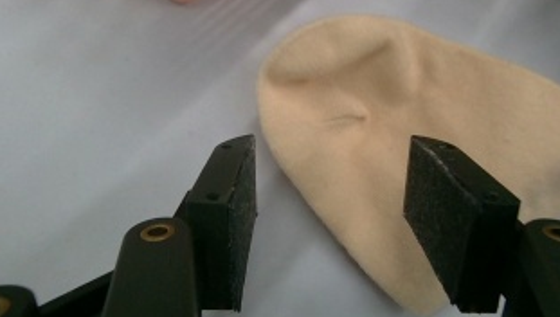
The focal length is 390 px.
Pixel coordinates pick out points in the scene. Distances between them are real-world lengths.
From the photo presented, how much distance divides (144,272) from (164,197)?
6.9cm

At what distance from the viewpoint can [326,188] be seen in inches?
5.09

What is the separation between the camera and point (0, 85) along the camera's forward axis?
13.3 centimetres

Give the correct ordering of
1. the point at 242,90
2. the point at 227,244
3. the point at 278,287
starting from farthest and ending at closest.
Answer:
the point at 242,90, the point at 278,287, the point at 227,244

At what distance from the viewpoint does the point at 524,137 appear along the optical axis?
0.113 metres

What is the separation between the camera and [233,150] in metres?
0.096

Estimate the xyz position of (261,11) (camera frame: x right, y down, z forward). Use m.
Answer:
(-0.007, -0.060, 0.161)

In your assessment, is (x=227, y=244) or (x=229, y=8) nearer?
(x=227, y=244)

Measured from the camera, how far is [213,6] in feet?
0.520

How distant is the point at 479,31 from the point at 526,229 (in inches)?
5.49

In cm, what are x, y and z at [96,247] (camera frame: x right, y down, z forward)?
(-5.5, 2.7, 11.9)

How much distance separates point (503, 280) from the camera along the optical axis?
0.073 meters

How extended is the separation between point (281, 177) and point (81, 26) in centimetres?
9.3

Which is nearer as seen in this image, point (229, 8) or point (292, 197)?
point (292, 197)

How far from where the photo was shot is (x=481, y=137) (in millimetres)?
119

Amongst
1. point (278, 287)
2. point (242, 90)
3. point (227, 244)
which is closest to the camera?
point (227, 244)

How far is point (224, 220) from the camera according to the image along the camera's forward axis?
0.239 feet

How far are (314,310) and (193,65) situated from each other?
96mm

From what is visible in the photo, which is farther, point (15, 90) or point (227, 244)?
point (15, 90)

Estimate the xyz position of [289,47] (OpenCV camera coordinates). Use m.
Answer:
(0.003, -0.035, 0.125)

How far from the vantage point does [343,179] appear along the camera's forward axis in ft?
0.434

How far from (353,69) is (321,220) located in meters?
0.053

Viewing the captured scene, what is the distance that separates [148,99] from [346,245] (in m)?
0.085
